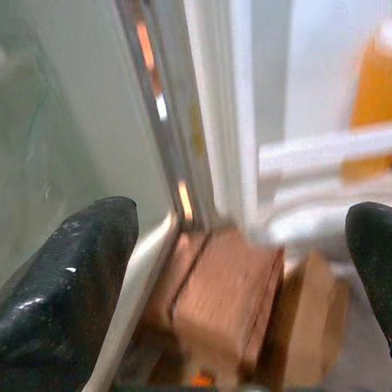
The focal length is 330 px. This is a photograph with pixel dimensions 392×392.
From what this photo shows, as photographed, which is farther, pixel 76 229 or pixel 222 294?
pixel 222 294

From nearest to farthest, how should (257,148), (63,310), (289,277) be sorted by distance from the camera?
(63,310) < (257,148) < (289,277)

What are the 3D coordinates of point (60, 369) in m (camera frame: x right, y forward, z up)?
(-0.025, 0.063, -0.032)

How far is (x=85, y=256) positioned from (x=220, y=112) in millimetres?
195

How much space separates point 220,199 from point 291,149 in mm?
128

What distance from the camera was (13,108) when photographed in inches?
11.59

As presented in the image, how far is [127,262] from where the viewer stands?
0.10 meters

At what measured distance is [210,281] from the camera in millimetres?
429

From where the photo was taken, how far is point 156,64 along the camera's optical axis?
28.3 centimetres

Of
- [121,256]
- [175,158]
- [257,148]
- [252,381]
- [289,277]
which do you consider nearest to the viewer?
[121,256]

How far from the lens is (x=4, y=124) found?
29.1 cm

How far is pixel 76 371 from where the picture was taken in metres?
0.07

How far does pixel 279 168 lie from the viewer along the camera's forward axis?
27.2cm

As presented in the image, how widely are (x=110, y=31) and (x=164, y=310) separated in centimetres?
31.6

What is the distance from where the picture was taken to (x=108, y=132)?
0.35m

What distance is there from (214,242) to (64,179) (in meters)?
0.21

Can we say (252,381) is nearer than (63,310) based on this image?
No

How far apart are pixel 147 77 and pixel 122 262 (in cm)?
24.3

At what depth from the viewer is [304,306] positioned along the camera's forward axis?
519 mm

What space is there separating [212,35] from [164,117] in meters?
0.14

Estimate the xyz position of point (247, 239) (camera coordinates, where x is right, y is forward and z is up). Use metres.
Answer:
(0.051, 0.324, -0.043)

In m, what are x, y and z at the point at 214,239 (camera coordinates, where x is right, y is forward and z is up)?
(0.026, 0.464, -0.062)
